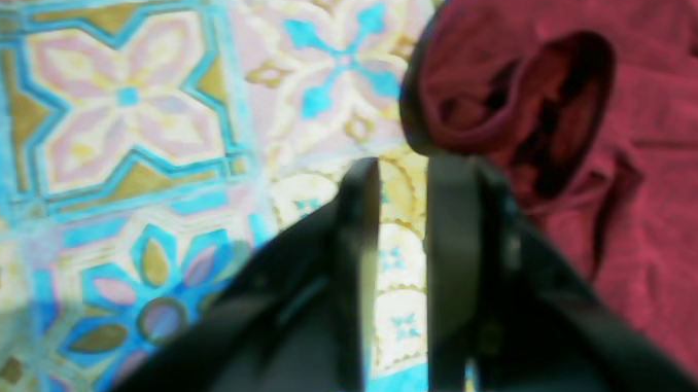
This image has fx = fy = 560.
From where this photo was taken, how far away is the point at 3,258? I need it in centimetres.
About 22 cm.
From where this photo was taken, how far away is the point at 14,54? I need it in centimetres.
About 24 cm.
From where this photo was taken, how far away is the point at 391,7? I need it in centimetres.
About 26 cm.
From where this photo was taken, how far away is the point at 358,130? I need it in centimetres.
About 25 cm.
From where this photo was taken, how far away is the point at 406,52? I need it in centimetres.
About 26 cm.
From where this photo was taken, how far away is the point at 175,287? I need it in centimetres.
About 22 cm.
